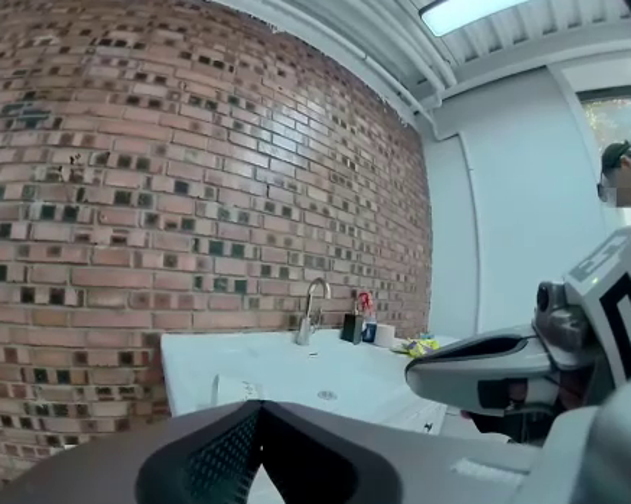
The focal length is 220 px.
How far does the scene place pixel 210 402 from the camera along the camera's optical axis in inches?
10.84

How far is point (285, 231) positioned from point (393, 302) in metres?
0.881

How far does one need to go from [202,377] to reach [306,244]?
65.1 cm

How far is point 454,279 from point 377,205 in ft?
3.267

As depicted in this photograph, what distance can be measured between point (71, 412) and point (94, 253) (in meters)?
0.504

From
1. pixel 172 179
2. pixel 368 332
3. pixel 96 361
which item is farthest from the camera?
pixel 368 332

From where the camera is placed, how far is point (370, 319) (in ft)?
3.313

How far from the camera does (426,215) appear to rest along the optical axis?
1847 millimetres

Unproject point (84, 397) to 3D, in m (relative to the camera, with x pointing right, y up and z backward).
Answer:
(-0.646, -0.403, -0.305)

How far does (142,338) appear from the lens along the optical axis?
463 millimetres

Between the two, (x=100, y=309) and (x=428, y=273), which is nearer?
(x=100, y=309)

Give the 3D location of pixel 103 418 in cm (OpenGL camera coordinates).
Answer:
(-61.3, -48.5, -32.5)

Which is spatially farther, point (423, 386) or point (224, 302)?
point (224, 302)

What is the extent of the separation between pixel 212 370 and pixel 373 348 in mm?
687

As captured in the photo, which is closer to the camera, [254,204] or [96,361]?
[96,361]

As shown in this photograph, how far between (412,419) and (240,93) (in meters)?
1.306

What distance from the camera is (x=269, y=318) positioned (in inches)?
29.99

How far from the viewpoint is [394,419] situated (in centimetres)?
41.3

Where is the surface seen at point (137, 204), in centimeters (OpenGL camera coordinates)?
(-50.4, 16.5, -50.7)

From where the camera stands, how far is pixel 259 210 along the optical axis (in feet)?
2.569

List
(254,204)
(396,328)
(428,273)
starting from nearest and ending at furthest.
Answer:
1. (254,204)
2. (396,328)
3. (428,273)

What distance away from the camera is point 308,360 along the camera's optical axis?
25.64 inches

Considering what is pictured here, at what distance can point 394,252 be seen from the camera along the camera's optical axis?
140.0 cm
